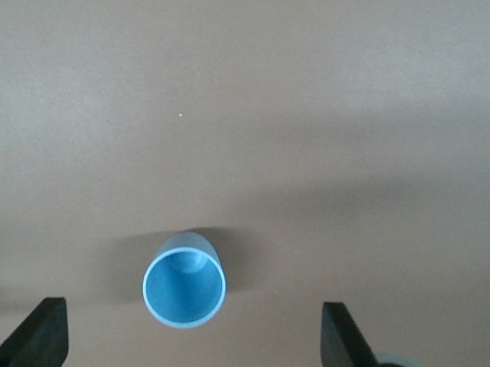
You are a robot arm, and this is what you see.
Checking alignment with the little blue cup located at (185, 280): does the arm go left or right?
left

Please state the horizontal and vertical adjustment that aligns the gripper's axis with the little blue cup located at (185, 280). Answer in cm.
left by 3.3 cm, then down by 10.6 cm

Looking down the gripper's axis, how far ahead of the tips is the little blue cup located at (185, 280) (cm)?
~33.3 cm

